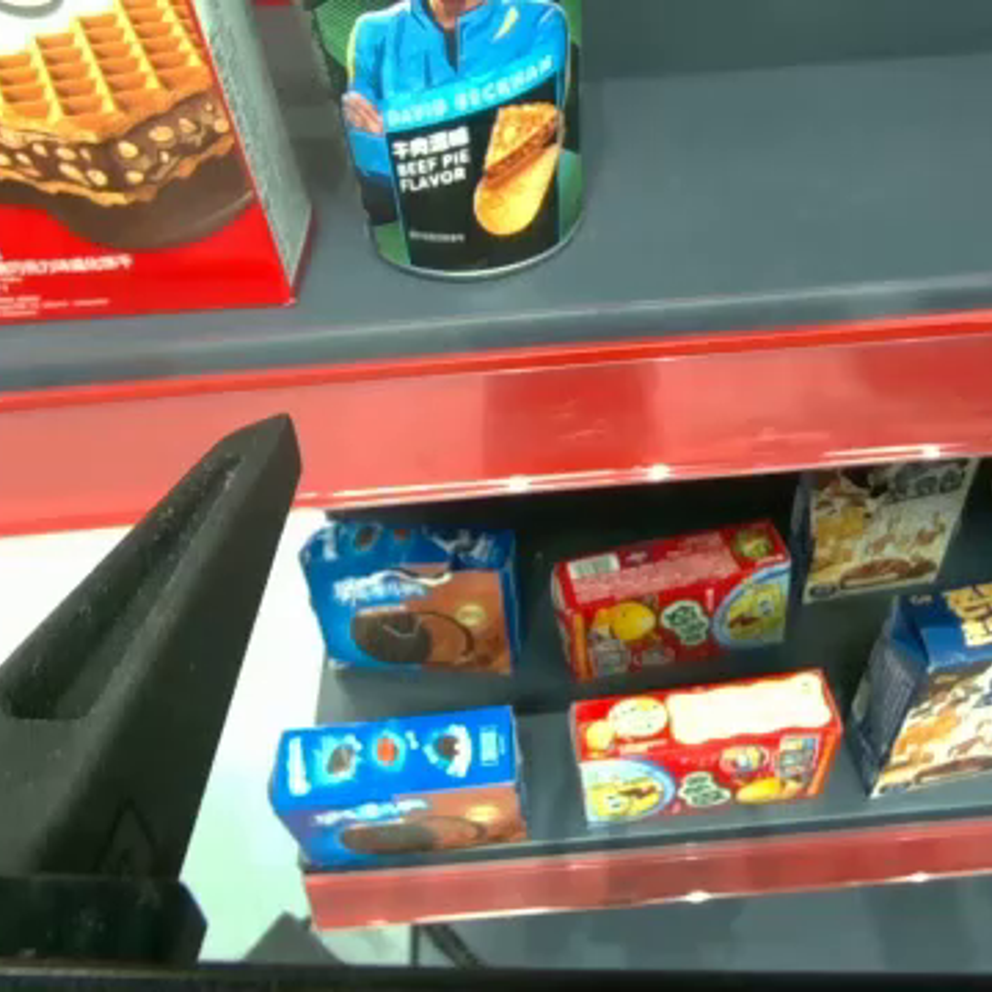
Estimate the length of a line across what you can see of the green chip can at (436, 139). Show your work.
True size ≈ 6.1 cm
Edge pixels: (348, 139), (580, 139)
Size in the image = 580 - 348 = 232 px
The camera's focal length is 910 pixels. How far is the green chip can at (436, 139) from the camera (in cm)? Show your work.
Depth = focal length × true size / size in the image = 910 × 6.1 / 232 = 23.9 cm
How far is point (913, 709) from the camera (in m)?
0.49
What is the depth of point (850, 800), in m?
0.56
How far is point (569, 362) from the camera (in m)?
0.24
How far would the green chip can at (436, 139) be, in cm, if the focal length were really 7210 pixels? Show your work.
Depth = focal length × true size / size in the image = 7210 × 6.1 / 232 = 189.6 cm
